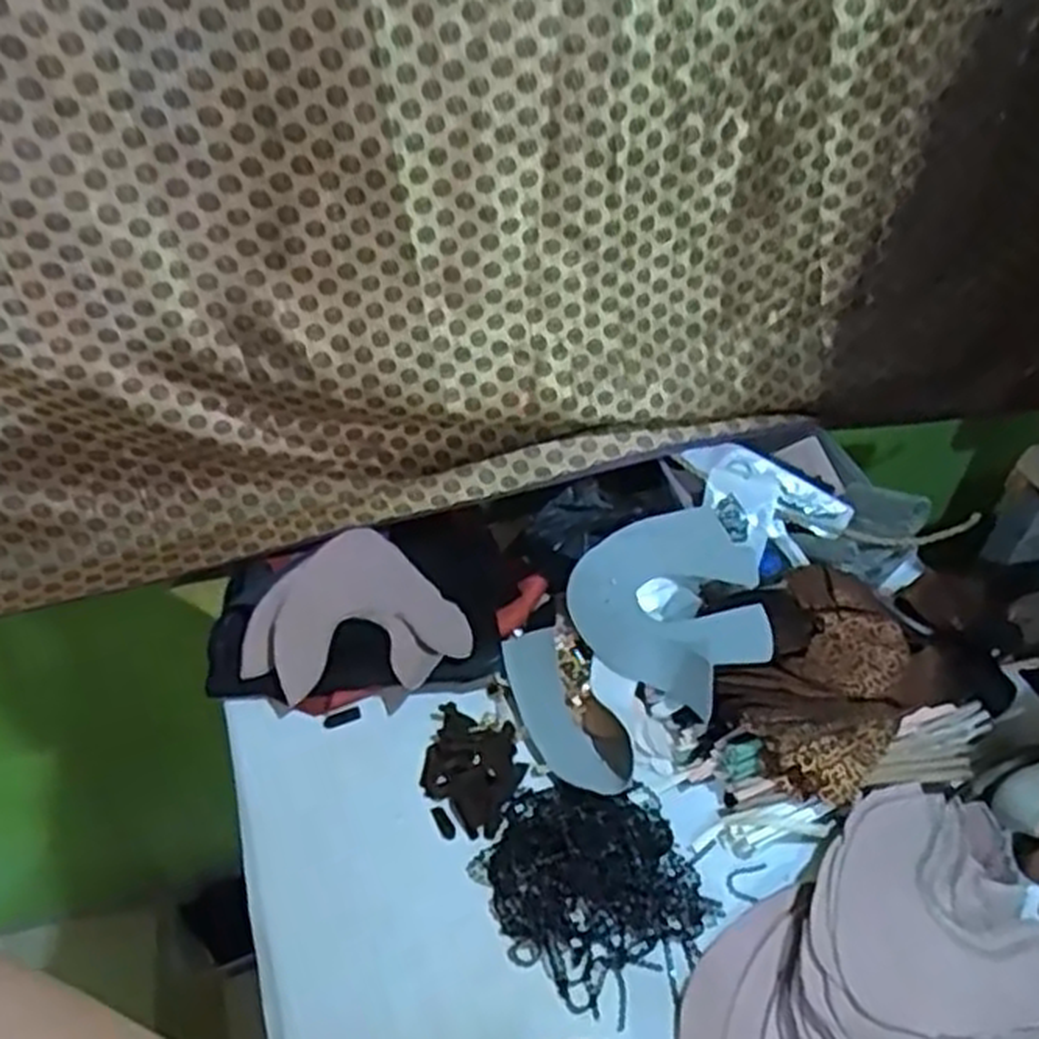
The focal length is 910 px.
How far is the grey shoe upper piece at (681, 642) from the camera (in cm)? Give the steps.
Edges: (628, 526), (763, 663)
Actual size ~ 17.1 cm
Size in the image = sqrt((763 - 628)**2 + (663 - 526)**2) = 192 px
Distance from the camera = focal length * actual size / size in the image = 910 * 17.1 / 192 = 81.0 cm
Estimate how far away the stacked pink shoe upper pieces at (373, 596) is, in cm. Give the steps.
Edges: (242, 640), (473, 640)
Actual size ~ 20.6 cm
Size in the image = 473 - 242 = 231 px
Distance from the camera = focal length * actual size / size in the image = 910 * 20.6 / 231 = 81.2 cm
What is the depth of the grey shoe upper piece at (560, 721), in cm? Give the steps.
Edges: (517, 635), (612, 795)
Actual size ~ 15.4 cm
Size in the image = sqrt((612 - 517)**2 + (795 - 635)**2) = 186 px
Distance from the camera = focal length * actual size / size in the image = 910 * 15.4 / 186 = 75.3 cm
